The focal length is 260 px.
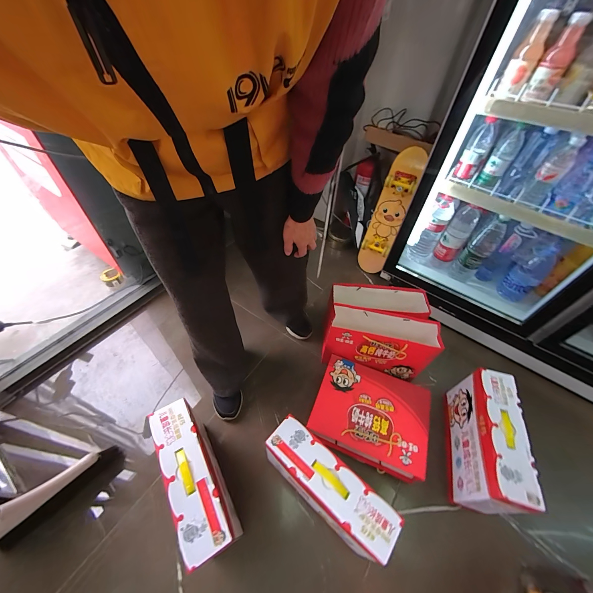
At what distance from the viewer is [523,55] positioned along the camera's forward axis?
68.5 centimetres

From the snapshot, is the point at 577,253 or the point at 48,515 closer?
the point at 48,515

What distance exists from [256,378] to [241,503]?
1.200 feet

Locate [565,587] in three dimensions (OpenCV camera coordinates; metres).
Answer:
(0.625, 0.676, 0.607)

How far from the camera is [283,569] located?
2.217 ft

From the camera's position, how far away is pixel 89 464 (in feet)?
2.369

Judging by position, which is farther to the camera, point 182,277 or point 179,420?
point 179,420

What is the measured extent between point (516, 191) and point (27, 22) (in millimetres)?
1193

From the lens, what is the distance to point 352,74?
270mm

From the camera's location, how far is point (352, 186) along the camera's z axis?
1.353 m

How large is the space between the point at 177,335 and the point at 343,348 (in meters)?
0.813

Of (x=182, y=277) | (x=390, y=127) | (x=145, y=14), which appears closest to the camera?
(x=145, y=14)

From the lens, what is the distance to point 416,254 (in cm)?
117.1

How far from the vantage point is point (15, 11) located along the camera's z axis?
0.124 m

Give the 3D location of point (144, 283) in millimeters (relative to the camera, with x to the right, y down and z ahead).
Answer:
(-677, -58, 1163)

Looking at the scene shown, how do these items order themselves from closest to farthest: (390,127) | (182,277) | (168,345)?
1. (182,277)
2. (390,127)
3. (168,345)

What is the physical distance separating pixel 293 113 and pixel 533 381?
127.3 centimetres

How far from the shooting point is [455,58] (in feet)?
3.249

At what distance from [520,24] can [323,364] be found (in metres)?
1.103

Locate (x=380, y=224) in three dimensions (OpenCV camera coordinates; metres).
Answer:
(0.386, -0.331, 1.205)

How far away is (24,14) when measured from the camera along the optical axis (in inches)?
4.92

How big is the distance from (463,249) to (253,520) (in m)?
1.195

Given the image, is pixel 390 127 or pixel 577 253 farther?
pixel 390 127
